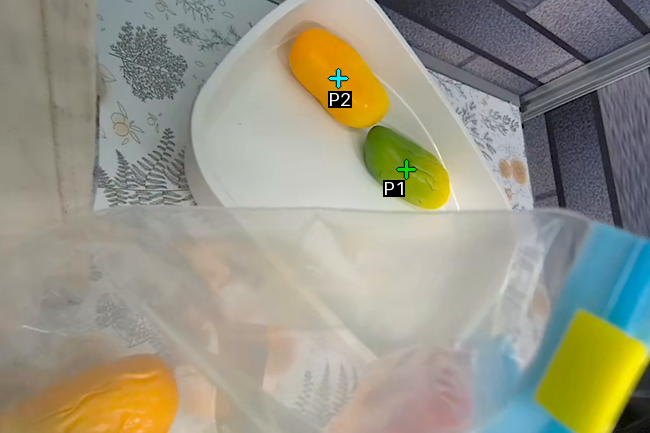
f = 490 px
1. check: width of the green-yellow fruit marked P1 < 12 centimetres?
yes
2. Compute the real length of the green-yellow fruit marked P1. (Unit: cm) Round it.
around 12 centimetres
